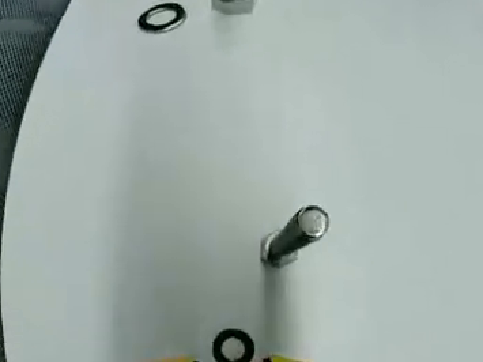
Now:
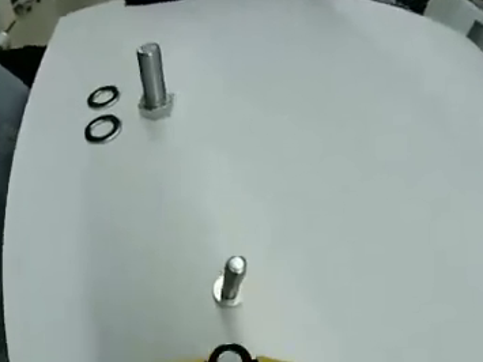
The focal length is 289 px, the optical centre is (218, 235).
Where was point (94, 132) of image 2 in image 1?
[151, 20]
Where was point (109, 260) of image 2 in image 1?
[139, 171]
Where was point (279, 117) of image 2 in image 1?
[382, 48]
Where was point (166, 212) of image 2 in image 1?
[225, 123]
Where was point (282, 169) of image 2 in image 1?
[379, 106]
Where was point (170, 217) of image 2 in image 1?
[230, 129]
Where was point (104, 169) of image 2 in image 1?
[155, 60]
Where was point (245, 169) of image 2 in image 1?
[335, 93]
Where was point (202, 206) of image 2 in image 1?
[273, 124]
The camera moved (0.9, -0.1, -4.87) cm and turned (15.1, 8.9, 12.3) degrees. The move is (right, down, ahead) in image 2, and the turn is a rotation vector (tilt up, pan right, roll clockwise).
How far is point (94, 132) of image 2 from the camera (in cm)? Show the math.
Same point in image 1: (151, 20)
Lens distortion: too large to triangulate
Estimated depth ~ 23.9 cm
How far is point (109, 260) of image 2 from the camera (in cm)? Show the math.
Same point in image 1: (139, 171)
Lens distortion: too large to triangulate
Estimated depth ~ 19.2 cm
